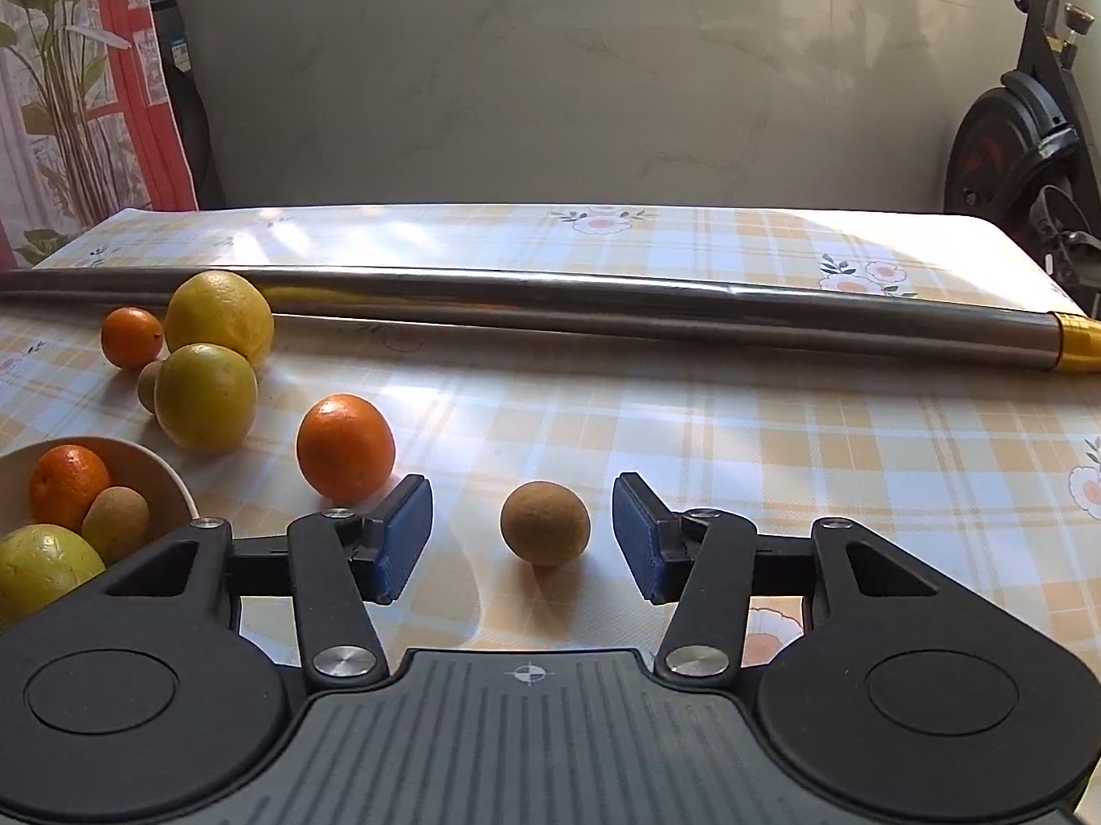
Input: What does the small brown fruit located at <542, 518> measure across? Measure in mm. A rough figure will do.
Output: approx. 27 millimeters
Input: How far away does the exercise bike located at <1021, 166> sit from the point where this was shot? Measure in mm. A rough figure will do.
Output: approx. 699 millimeters
